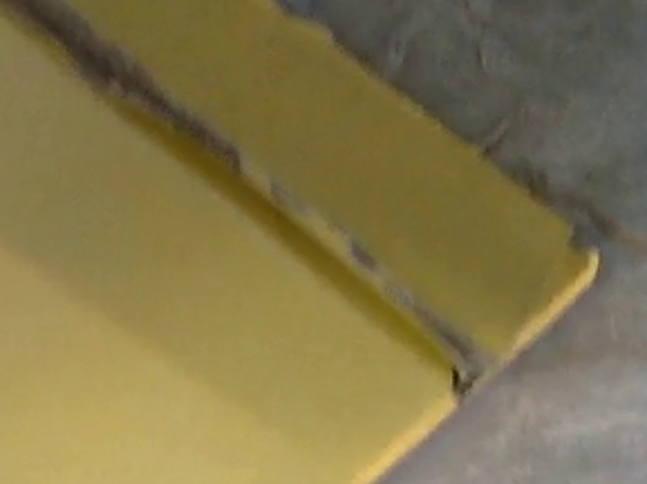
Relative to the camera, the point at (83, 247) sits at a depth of 11.0cm.
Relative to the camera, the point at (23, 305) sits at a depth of 12.5cm.
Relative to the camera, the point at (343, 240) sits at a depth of 9.1cm.
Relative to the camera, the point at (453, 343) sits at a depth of 9.0cm.
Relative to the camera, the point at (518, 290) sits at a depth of 9.5cm.
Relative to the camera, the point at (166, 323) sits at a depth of 11.0cm.
